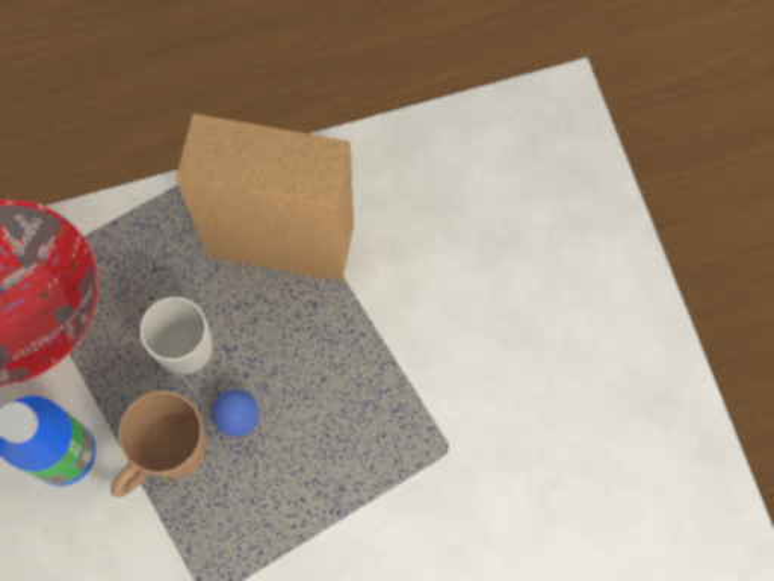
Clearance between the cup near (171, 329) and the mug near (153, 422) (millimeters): 29
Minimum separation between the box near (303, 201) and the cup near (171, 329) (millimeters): 61
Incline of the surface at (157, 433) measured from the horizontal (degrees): 1
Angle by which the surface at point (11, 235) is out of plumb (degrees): 37
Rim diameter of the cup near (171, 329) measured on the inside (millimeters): 54
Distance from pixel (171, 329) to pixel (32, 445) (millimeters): 196
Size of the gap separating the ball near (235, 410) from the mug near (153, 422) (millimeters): 10
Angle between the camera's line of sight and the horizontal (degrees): 73
